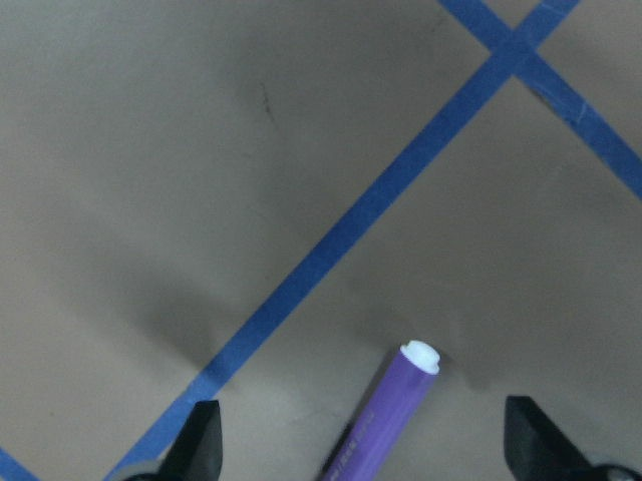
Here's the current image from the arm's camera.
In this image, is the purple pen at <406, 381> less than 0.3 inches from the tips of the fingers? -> no
